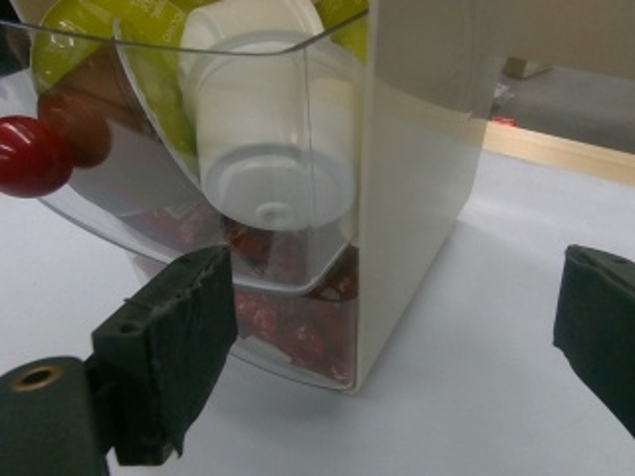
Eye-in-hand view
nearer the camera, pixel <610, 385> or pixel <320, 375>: pixel <610, 385>
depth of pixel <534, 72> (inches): 83.5
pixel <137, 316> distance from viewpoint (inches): 2.7
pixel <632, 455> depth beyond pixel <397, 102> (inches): 2.5
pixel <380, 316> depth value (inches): 6.6
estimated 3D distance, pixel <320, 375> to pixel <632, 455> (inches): 5.4
